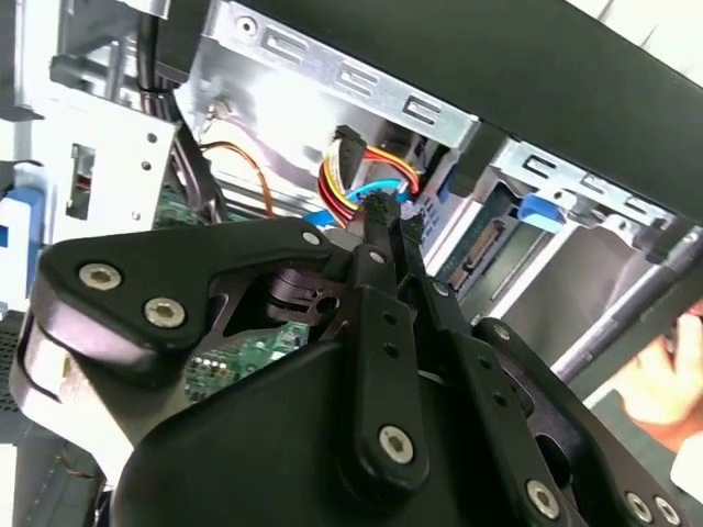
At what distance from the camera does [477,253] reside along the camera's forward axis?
0.614 feet

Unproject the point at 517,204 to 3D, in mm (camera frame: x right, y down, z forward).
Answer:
(67, -23, 173)

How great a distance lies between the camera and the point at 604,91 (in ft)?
0.428

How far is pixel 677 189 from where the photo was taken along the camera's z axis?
153 mm

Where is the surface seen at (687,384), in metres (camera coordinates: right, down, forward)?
(0.315, 0.115, 0.403)

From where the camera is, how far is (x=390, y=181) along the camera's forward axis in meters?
0.247

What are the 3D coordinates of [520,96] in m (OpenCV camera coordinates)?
(0.051, -0.049, 0.129)

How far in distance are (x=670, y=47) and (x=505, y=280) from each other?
233mm

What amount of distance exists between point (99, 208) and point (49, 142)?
0.025 meters

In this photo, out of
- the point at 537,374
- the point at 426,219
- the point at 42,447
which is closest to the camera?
the point at 537,374

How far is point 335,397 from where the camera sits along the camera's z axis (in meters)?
0.075

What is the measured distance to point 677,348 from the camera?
39.2 centimetres

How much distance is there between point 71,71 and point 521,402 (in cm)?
15.8

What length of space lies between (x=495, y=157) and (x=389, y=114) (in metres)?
0.040

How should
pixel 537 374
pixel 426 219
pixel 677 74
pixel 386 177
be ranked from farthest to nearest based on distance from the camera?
1. pixel 386 177
2. pixel 426 219
3. pixel 677 74
4. pixel 537 374

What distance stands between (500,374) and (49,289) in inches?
3.29

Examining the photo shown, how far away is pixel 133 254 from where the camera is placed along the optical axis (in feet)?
0.254

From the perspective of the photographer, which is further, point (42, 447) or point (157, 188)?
point (42, 447)

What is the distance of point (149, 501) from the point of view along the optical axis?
50mm

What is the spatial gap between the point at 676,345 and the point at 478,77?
39.8cm

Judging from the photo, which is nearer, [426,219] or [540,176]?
[540,176]

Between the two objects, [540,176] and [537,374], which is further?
[540,176]

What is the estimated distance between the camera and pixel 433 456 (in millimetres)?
73
